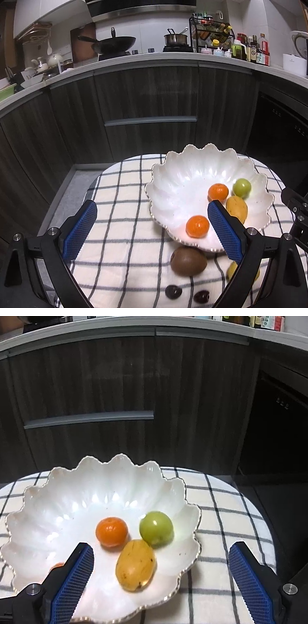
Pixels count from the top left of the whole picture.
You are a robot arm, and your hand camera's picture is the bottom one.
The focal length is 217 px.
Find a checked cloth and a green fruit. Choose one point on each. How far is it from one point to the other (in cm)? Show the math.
Checked cloth: pixel (228, 526), depth ≈ 35.5 cm
Green fruit: pixel (156, 528), depth ≈ 29.3 cm
Offset in the image plane ≈ 12.2 cm
Depth offset = 35.5 - 29.3 = 6.2 cm
Straight-line distance = √(offset in the image plane² + depth offset²) = √(12.2² + 6.2²) = 13.7 cm
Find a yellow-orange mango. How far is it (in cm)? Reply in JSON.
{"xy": [135, 565], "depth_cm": 25.4}
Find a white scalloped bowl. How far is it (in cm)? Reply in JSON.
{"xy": [52, 512], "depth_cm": 33.7}
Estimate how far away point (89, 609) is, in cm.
23.0
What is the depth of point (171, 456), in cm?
98.0
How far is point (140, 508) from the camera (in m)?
0.365
